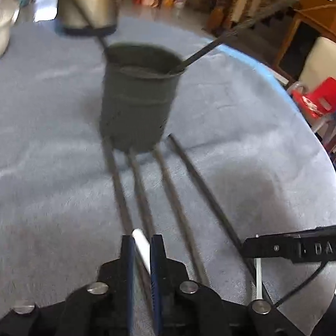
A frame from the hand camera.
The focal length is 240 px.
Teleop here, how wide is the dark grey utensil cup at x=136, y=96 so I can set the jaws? 7.0 cm.
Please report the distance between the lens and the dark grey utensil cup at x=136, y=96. 20.5 cm.
